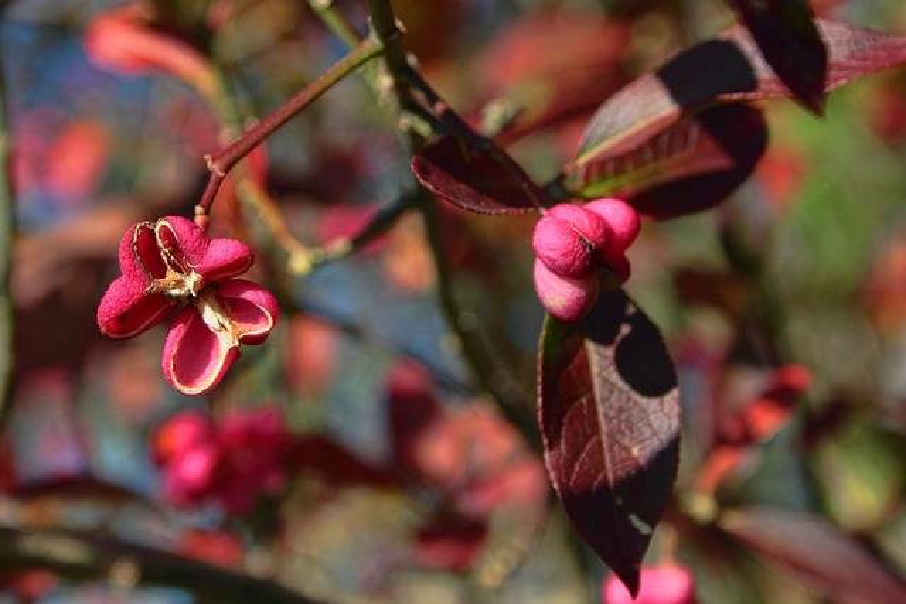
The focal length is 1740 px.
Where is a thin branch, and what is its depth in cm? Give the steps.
Location: (279, 120)
Opposite edges: (196, 207), (374, 40)
Apparent size = √((374 - 196)² + (207 - 40)²) = 244 px
Physical size ≈ 2.4 cm
Distance = focal length · physical size / apparent size = 1740 · 2.4 / 244 = 17.1 cm
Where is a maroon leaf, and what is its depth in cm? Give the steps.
Location: (609, 426)
Opposite edges: (600, 299), (632, 590)
Apparent size = √((632 - 600)² + (590 - 299)²) = 293 px
Physical size ≈ 3.2 cm
Distance = focal length · physical size / apparent size = 1740 · 3.2 / 293 = 19.0 cm
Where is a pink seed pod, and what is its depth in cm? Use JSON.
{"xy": [571, 241], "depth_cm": 17.6}
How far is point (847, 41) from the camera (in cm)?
19.4
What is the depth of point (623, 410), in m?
0.193
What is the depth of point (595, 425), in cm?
19.2
